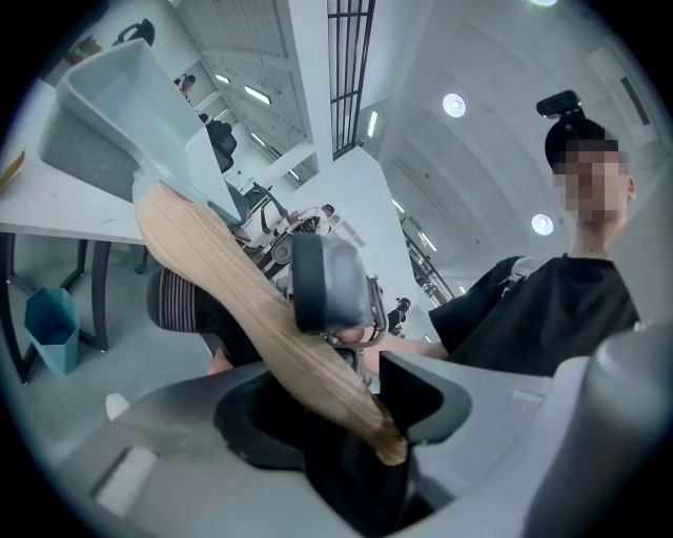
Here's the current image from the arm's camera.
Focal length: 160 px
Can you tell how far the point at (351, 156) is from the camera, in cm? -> 353.8 centimetres
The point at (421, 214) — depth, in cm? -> 641.6 centimetres
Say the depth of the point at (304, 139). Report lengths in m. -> 3.135 metres
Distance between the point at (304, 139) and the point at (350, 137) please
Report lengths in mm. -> 1144 millimetres
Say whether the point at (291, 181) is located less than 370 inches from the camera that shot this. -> yes
